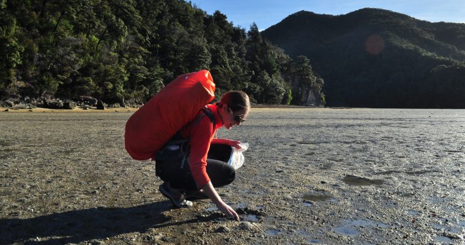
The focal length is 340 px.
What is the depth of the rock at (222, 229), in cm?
227.7
